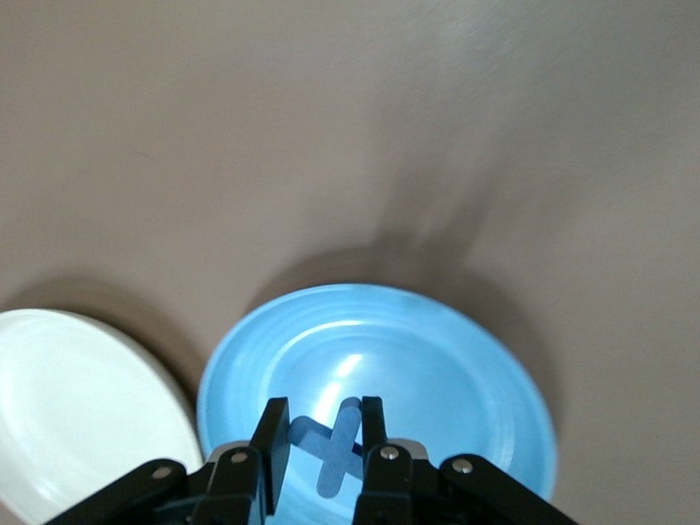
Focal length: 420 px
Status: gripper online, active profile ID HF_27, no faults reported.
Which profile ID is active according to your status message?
HF_27

What distance separates the blue X-shaped letter seen at [341, 448] from point [83, 448]?
10.6 inches.

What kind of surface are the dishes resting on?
A plain, greyish-beige surface

How far is the blue X-shaped letter seen at [341, 448] from me, looking through this camera?
5.6 inches.

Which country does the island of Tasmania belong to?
Tasmania belongs to Australia.

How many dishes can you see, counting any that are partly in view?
Two

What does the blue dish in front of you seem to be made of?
Shiny plastic

